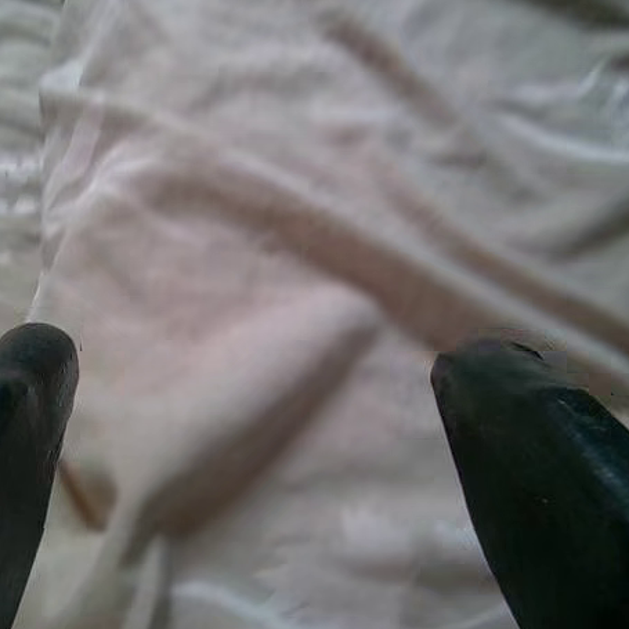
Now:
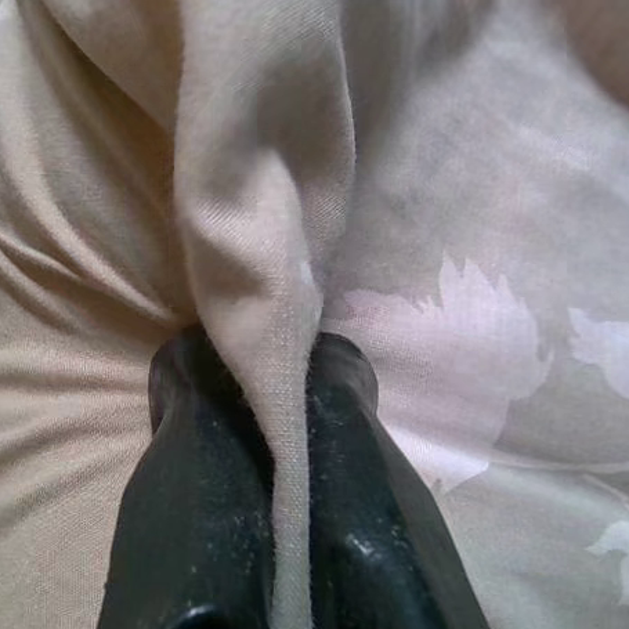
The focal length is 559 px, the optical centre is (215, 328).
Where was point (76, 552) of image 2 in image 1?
out of view
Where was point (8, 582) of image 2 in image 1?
out of view
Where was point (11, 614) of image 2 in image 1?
out of view
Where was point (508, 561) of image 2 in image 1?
out of view
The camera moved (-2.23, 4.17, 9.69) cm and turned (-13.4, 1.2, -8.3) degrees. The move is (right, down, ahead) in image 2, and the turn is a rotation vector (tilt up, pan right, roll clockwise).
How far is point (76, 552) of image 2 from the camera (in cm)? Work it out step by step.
In image 1: out of view, so can't triangulate
Depth by eye: about 9.8 cm
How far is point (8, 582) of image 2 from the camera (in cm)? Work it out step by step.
In image 1: out of view, so can't triangulate
Depth by eye: about 9.8 cm
